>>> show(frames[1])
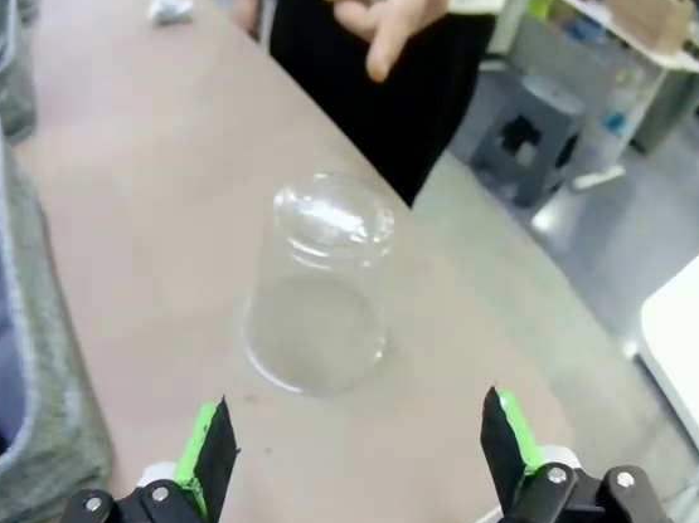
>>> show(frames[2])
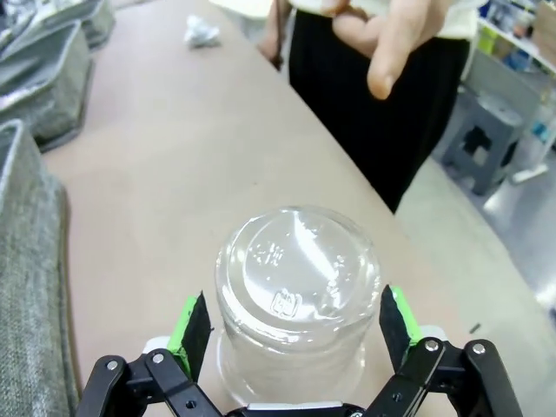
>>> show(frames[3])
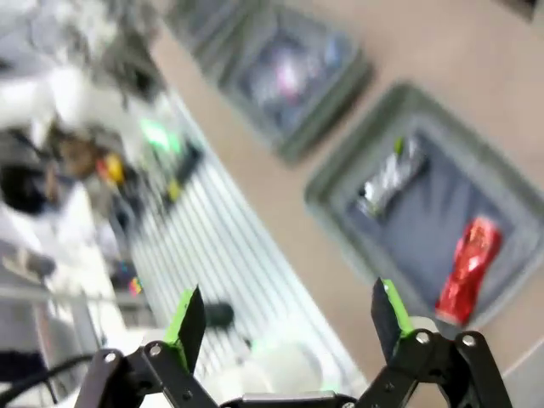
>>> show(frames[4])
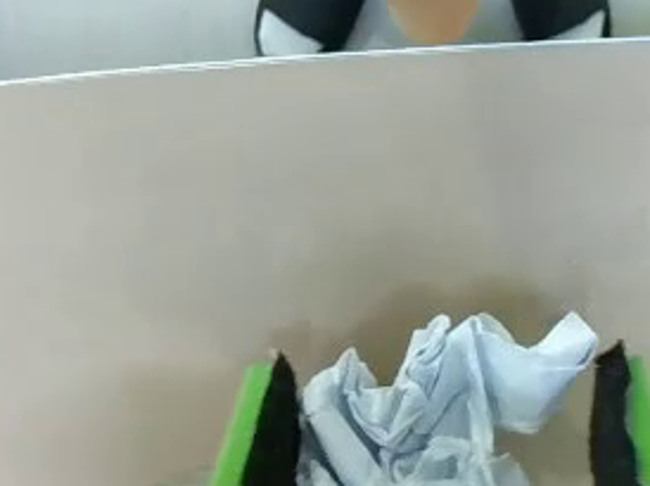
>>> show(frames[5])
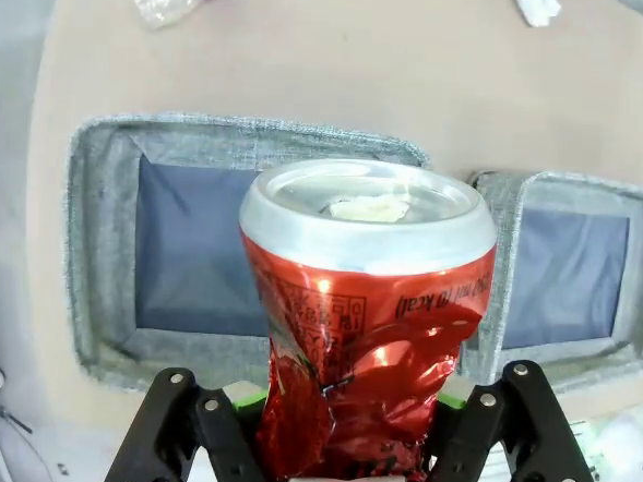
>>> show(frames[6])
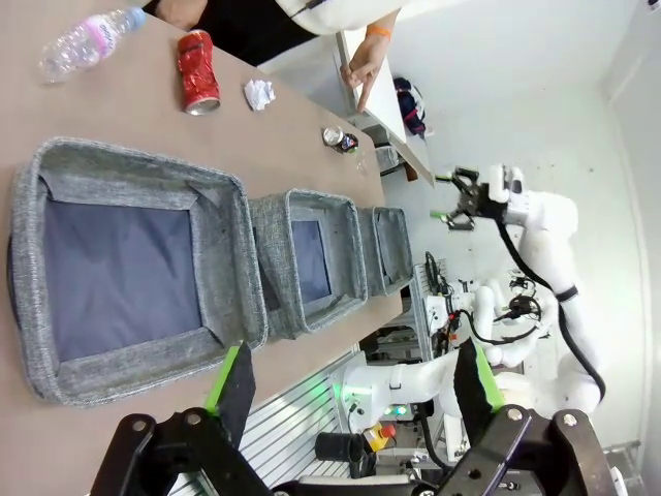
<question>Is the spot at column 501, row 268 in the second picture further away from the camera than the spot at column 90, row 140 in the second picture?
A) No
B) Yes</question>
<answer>B</answer>
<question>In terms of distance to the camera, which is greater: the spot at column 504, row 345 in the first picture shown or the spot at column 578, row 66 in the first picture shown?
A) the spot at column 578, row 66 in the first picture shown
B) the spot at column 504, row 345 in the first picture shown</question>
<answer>A</answer>
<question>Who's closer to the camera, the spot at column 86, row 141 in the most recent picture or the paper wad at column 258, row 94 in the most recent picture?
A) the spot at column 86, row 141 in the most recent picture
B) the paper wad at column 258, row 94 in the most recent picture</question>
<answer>A</answer>
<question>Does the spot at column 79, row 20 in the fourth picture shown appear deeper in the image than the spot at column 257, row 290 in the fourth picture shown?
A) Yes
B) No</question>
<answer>A</answer>
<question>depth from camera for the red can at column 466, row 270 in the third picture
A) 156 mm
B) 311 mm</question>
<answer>B</answer>
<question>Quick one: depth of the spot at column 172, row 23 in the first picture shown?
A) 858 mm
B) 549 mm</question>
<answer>B</answer>
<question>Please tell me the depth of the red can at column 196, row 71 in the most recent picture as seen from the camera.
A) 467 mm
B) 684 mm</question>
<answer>A</answer>
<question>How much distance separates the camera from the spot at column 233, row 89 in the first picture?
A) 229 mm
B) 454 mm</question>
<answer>B</answer>
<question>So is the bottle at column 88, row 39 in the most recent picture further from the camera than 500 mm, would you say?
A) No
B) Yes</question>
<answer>A</answer>
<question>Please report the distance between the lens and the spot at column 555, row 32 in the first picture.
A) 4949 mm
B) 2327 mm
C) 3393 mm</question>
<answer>B</answer>
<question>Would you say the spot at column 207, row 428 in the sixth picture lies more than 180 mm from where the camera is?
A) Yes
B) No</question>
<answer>B</answer>
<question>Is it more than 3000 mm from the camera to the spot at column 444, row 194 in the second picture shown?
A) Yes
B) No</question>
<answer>B</answer>
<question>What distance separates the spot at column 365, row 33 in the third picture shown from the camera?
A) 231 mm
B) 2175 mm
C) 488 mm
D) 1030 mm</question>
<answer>C</answer>
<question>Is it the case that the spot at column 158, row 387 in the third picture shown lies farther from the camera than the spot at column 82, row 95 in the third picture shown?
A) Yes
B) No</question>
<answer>B</answer>
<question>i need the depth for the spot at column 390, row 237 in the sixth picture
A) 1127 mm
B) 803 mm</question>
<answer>A</answer>
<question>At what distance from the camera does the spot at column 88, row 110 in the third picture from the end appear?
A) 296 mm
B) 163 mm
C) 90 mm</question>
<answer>B</answer>
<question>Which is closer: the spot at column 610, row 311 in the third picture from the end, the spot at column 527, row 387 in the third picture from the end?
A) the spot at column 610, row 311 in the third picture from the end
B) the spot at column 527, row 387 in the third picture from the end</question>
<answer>B</answer>
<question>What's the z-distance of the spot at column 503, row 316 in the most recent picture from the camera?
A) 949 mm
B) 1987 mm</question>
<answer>B</answer>
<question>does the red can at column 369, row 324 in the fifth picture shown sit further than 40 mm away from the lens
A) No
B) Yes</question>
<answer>B</answer>
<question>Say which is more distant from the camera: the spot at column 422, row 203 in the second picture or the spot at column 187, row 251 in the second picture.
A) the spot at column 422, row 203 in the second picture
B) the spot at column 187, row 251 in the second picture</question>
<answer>A</answer>
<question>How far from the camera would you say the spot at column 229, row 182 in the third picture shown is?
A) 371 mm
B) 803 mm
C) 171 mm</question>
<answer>B</answer>
